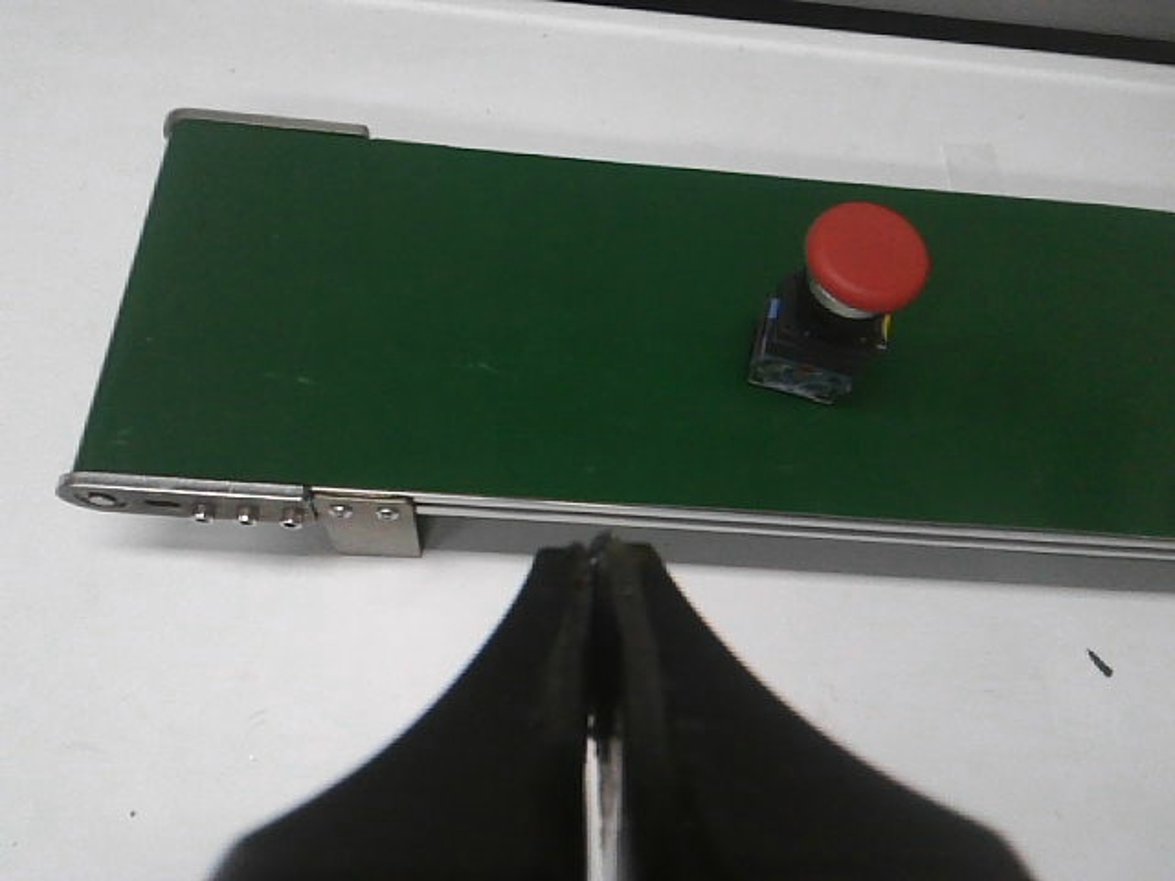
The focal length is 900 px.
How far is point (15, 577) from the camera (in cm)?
34.3
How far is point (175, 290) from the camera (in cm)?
32.6
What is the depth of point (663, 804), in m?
0.070
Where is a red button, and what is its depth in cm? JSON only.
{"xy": [867, 252], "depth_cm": 27.9}
